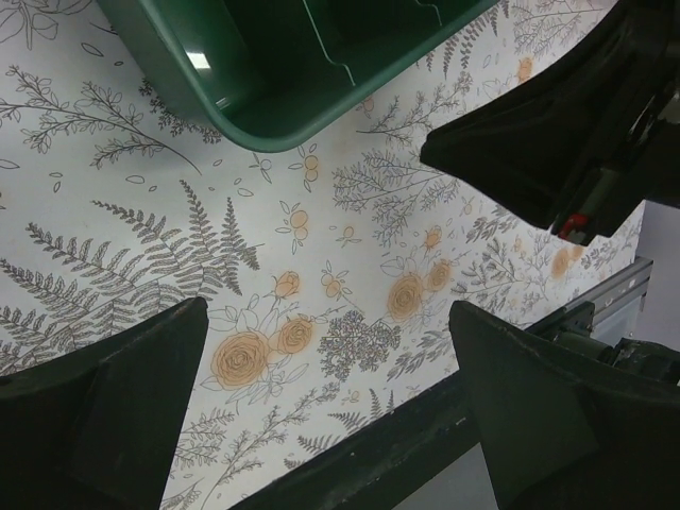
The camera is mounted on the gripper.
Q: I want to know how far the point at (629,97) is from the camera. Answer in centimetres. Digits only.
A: 14.4
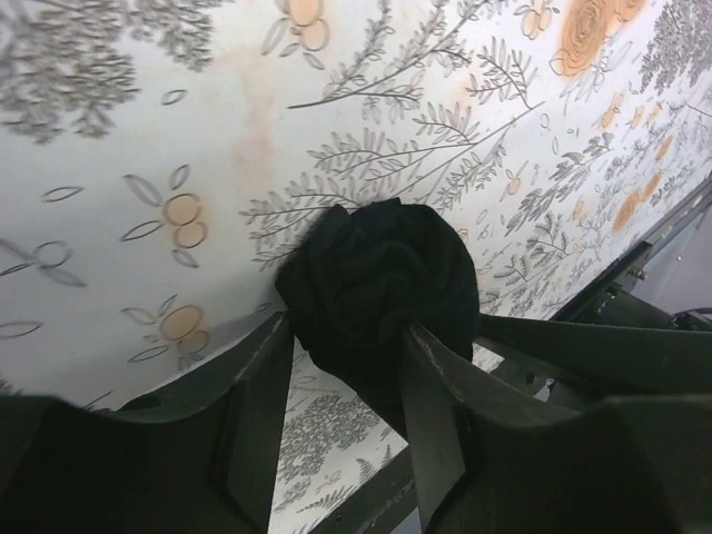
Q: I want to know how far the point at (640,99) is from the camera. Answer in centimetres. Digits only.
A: 27.3
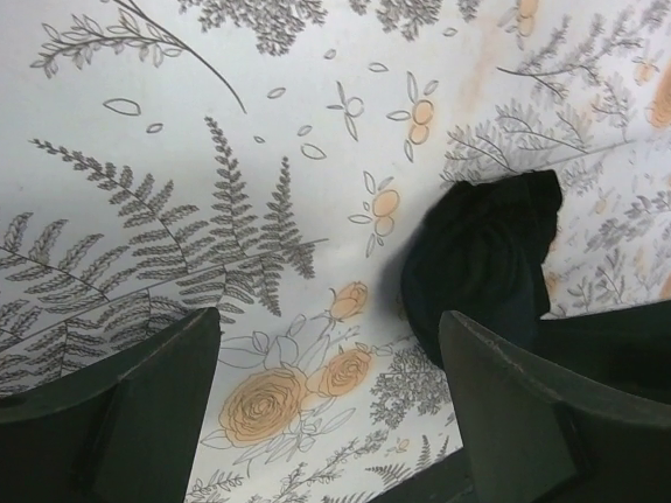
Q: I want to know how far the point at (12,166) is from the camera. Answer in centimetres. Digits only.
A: 11.0
